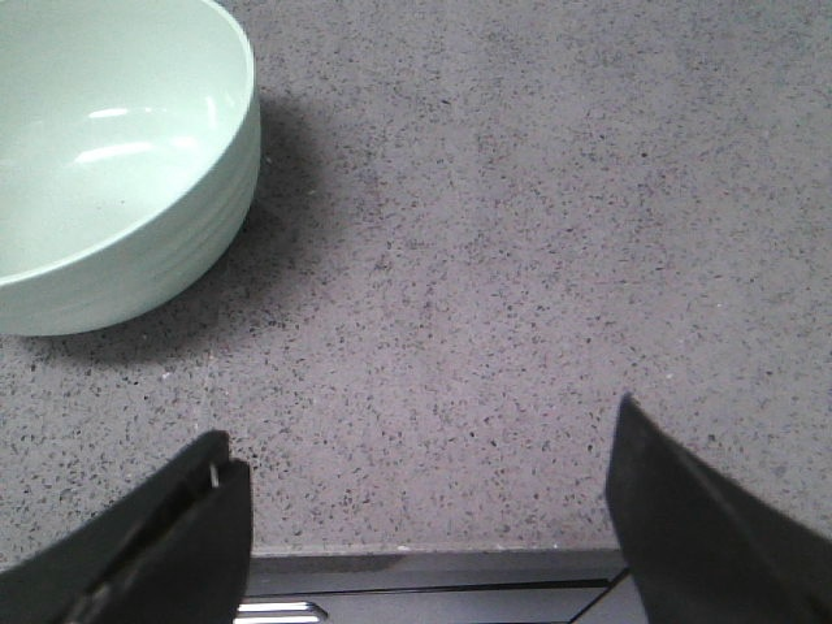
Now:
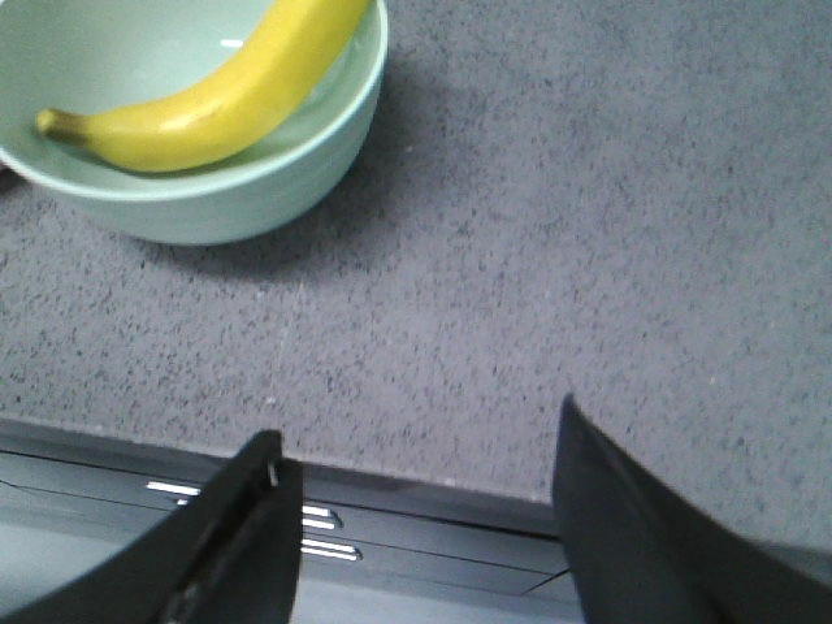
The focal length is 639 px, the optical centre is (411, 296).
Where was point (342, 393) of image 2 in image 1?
[269, 468]
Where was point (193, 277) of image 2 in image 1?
[90, 370]
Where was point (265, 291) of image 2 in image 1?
[172, 371]
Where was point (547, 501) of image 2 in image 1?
[519, 546]
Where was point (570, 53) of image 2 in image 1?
[463, 70]
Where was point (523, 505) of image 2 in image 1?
[491, 557]
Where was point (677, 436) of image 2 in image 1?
hidden
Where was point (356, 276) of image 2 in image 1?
[272, 334]
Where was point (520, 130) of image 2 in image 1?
[424, 153]
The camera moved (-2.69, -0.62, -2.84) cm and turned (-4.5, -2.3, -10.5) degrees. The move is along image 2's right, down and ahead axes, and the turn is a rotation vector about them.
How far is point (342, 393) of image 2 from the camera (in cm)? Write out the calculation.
Same point in image 1: (269, 468)
Lens distortion: small
Without the rotation = (269, 468) rotated by (4.5, 2.3, 10.5) degrees = (274, 389)
Shift in x = 274 - 342 = -68 px
Pixels from centre = 274 - 411 = -137 px
Depth = (focal length · move right - pixels from centre · move ahead) / shift = (639 · (-2.69) - (-137) · (-2.84)) / (-68) = (-1718.91 - 389.08) / (-68) = -2107.99 / (-68) = 31.0 cm
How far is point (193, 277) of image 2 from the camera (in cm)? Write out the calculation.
Same point in image 1: (90, 370)
Lens distortion: small
Without the rotation = (90, 370) rotated by (4.5, 2.3, 10.5) degrees = (119, 263)
Shift in x = 119 - 193 = -74 px
Pixels from centre = 119 - 411 = -292 px
Depth = (focal length · move right - pixels from centre · move ahead) / shift = (639 · (-2.69) - (-292) · (-2.84)) / (-74) = (-1718.91 - 829.28) / (-74) = -2548.19 / (-74) = 34.4 cm
